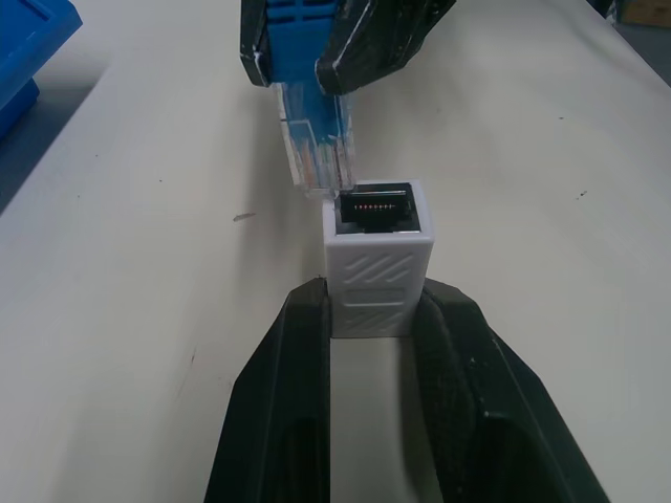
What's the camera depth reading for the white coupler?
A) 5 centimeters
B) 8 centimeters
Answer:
B) 8 centimeters
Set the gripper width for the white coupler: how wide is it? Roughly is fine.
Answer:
2 centimeters
